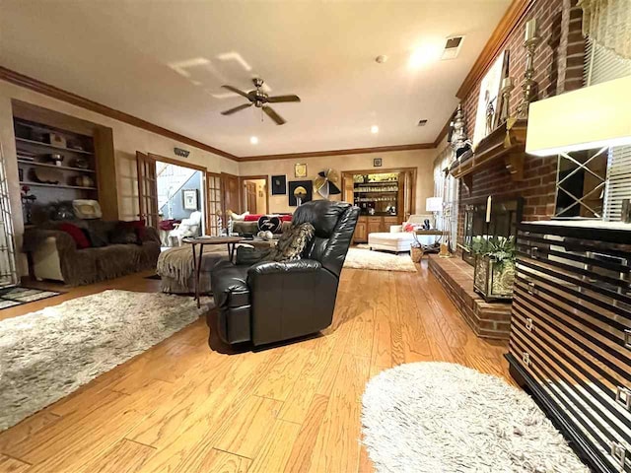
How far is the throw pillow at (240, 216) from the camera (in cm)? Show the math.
Opposite edges: (228, 213), (249, 214)
Actual size ≈ 41.6 cm
Size in pixels = √((249 - 228)² + (214 - 213)²) = 21 px
Focal length ≈ 270 px
Depth = focal length · actual size / size in pixels = 270 · 41.6 / 21 = 534.9 cm
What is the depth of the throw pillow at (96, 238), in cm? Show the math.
Opposite edges: (82, 231), (107, 239)
Actual size ≈ 36.9 cm
Size in pixels = √((107 - 82)² + (239 - 231)²) = 26 px
Depth = focal length · actual size / size in pixels = 270 · 36.9 / 26 = 383.2 cm
